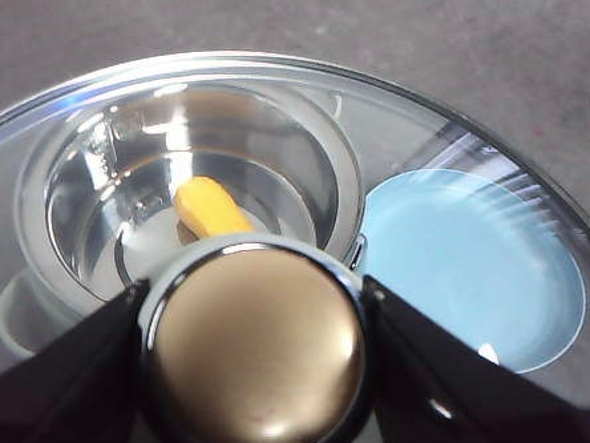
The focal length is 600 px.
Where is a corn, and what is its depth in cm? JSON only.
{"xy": [207, 208], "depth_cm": 47.0}
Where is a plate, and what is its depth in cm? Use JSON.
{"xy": [459, 246], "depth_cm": 53.6}
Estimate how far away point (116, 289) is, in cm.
45.9
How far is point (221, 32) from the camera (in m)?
0.721
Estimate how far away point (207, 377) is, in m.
0.100
